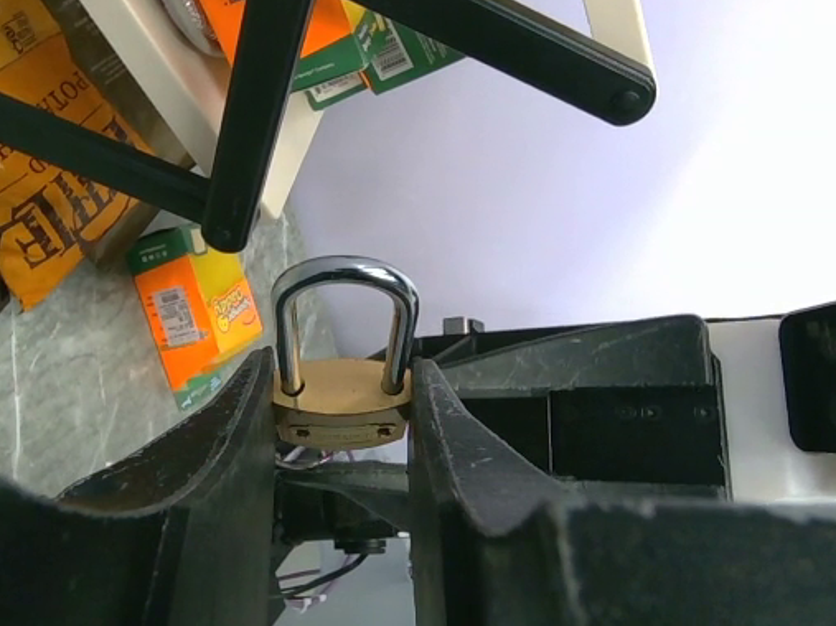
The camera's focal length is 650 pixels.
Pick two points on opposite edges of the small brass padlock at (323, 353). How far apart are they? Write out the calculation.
Real size ≈ 2.6 cm
Edges: (277, 353), (409, 353)
Apparent size = 409 − 277 = 132 px
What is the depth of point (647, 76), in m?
0.27
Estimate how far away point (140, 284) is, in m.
0.57
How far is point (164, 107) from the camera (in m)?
0.32
